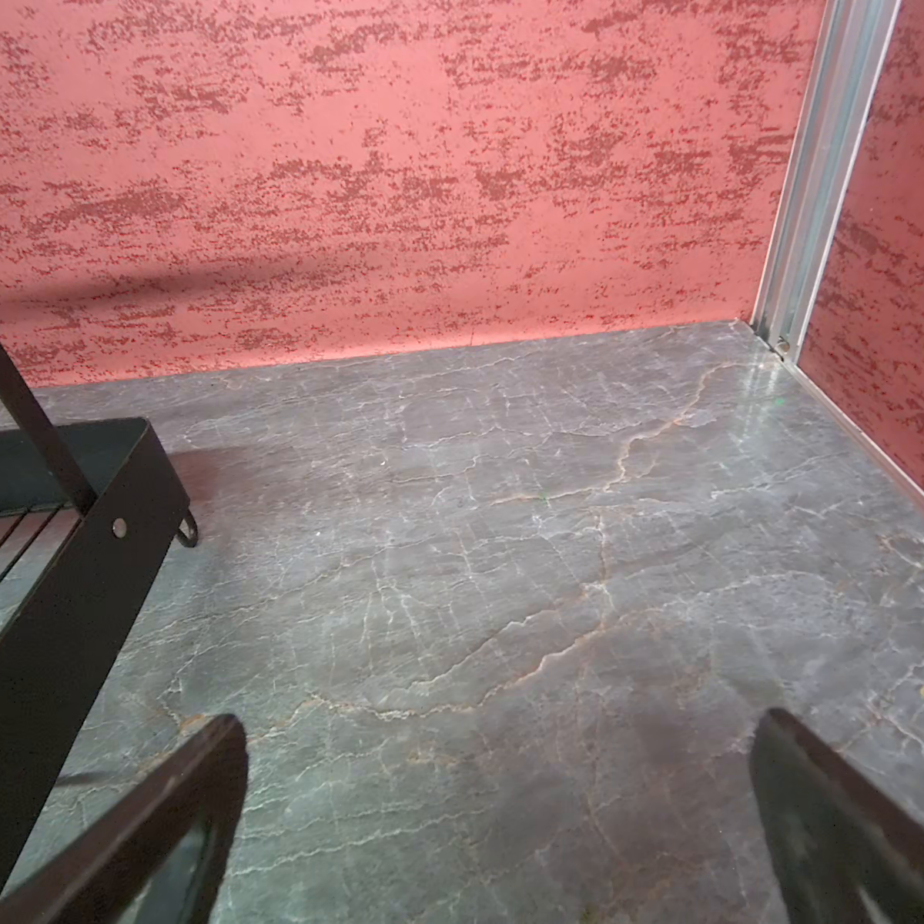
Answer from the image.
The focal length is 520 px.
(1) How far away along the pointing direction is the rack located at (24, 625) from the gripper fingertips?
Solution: About 0.068 m, forward only.
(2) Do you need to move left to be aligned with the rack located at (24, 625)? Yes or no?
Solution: Yes.
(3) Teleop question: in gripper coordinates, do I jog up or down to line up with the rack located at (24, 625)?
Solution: Shift down.
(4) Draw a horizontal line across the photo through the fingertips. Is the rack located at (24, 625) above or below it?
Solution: The rack located at (24, 625) appears above the fingertips in the photo.
